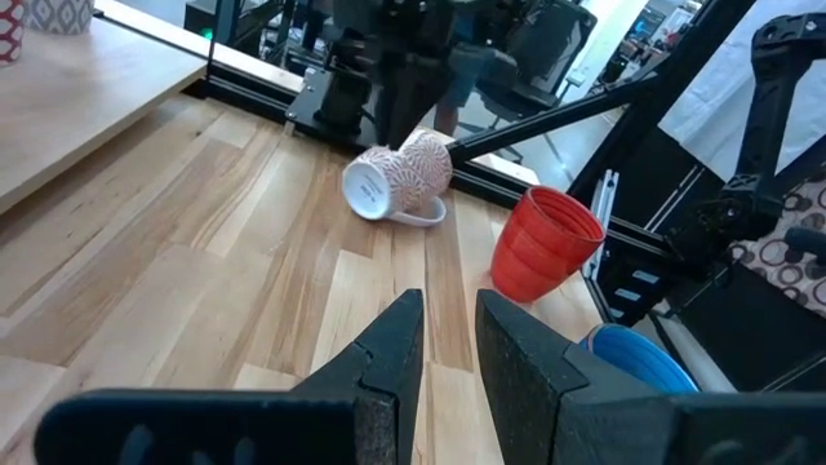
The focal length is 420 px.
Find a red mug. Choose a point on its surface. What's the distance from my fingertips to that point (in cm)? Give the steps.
Where the fingertips would meet: at (454, 308), depth ≈ 11.0 cm
Red mug: at (551, 238), depth ≈ 38.9 cm
Ahead = object depth - fingertip depth = 38.9 - 11.0 = 27.9 cm
Right of the fingertips ≈ 11.6 cm
Down from the fingertips ≈ -1.7 cm
Total distance = √(ahead² + right² + down²) = √(27.9² + 11.6² + (-1.7)²) = 30.3 cm
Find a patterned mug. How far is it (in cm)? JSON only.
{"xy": [394, 181], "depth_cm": 42.5}
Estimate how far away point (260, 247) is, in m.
0.362
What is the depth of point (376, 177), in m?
0.424
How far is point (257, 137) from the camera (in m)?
0.493
